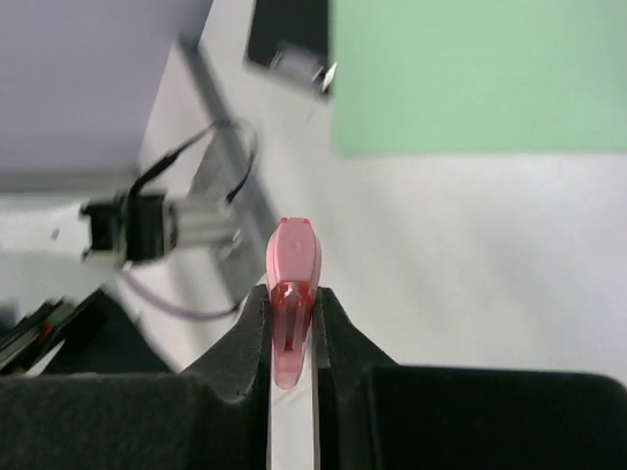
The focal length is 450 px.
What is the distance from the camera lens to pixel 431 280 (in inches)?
13.22

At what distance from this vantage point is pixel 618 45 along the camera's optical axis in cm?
23.2

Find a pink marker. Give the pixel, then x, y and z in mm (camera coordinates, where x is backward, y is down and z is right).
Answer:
[293, 251], at (-124, 5, -6)

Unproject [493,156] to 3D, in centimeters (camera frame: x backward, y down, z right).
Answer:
(-28.9, -5.0, 11.4)

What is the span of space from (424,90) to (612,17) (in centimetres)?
11.8

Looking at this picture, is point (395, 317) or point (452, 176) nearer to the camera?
point (452, 176)

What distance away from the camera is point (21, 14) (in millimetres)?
534

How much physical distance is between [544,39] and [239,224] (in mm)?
375

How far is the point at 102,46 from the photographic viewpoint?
24.19 inches

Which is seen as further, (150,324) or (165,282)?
(150,324)

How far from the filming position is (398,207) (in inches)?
13.96

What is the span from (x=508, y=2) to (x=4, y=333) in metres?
0.374

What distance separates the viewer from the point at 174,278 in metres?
0.725

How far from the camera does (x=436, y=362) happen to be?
33.9 centimetres

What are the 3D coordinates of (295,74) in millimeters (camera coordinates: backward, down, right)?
(-436, -156, -18)

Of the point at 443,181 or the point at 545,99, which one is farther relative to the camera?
the point at 443,181

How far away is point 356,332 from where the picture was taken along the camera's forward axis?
4.00 inches

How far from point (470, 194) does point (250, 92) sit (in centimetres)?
29.7
